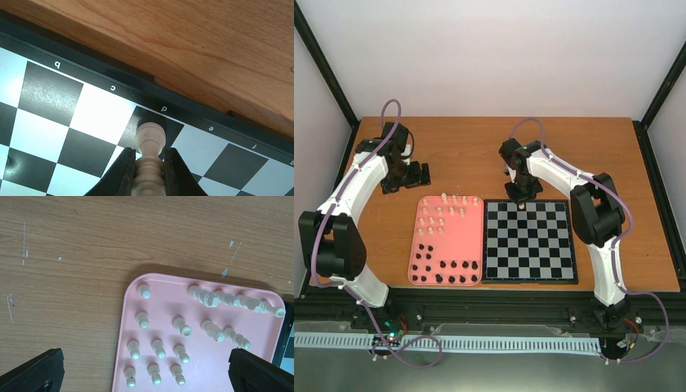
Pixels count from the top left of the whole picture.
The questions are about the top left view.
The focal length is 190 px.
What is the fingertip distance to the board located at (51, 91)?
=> 2.6 inches.
